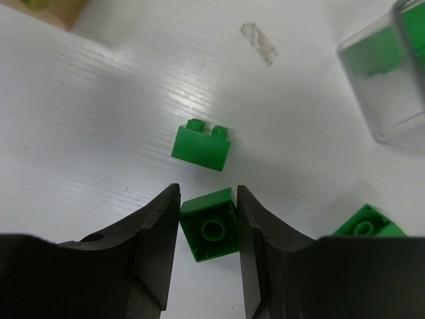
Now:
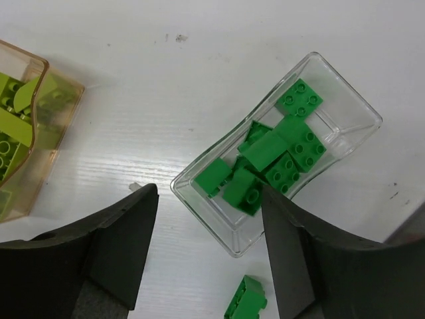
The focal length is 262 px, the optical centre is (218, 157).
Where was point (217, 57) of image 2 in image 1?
out of view
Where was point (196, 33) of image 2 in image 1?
out of view
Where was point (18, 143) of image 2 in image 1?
out of view
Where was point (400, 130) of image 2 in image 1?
out of view
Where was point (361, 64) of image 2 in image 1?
out of view
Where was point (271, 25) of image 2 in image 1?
out of view
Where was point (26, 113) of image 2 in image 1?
out of view
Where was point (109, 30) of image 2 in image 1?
out of view
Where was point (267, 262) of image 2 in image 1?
[403, 195]
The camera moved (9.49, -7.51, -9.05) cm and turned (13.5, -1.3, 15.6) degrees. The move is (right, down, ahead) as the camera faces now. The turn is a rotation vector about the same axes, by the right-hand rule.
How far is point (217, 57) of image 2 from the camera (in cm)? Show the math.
Same point in image 1: out of view, so can't triangulate
Depth by eye ~ 27.4 cm
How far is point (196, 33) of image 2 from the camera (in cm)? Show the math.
Same point in image 1: out of view, so can't triangulate
Depth by eye ~ 27.6 cm
